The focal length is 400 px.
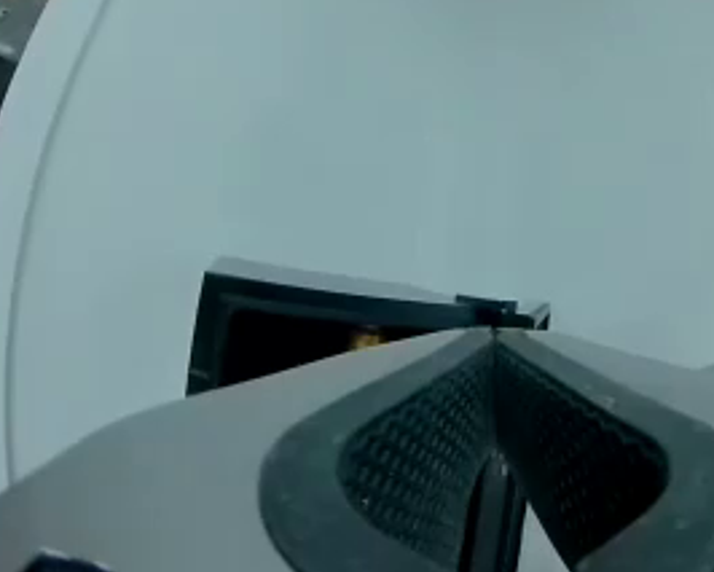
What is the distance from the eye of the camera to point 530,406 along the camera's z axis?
0.100 m

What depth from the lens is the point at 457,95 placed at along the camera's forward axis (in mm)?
984

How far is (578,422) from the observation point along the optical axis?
79mm

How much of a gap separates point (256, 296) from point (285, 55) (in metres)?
0.577

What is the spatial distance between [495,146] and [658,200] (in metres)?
0.473

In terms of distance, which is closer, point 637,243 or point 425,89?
point 637,243

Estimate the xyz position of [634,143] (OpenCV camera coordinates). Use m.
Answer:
(0.581, -0.271, 0.682)

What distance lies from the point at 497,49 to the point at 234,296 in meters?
1.001

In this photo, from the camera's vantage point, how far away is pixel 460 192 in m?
1.035

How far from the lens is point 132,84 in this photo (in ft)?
2.256

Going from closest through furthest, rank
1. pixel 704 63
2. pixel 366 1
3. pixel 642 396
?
pixel 642 396, pixel 704 63, pixel 366 1

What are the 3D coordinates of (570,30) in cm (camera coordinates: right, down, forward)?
(53.3, -64.0, 79.2)

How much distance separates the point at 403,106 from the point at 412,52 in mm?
153

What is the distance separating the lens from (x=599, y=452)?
0.072 m

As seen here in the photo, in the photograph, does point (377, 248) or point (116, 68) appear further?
point (377, 248)

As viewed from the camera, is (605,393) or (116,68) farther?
(116,68)

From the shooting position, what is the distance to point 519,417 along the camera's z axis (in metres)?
0.106

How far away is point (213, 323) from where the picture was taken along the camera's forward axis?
1.548 ft

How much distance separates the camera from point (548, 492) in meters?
0.091

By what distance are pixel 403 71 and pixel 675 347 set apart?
875 millimetres

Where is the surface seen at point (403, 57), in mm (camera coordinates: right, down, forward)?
(94, -561, 901)

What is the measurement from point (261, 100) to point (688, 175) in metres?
0.887

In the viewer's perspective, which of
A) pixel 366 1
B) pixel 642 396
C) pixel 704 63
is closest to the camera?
pixel 642 396
